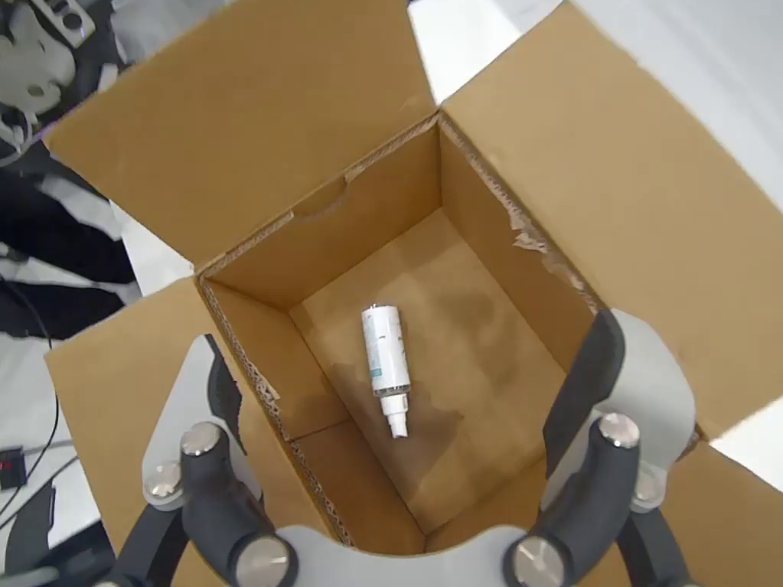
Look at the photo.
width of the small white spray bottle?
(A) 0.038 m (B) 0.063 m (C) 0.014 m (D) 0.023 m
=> A
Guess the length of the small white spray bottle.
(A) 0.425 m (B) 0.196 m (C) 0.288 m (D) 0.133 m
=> D
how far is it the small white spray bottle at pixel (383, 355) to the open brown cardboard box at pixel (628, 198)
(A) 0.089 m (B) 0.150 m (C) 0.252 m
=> C
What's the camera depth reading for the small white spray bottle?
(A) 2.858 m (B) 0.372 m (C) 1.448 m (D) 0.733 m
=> B
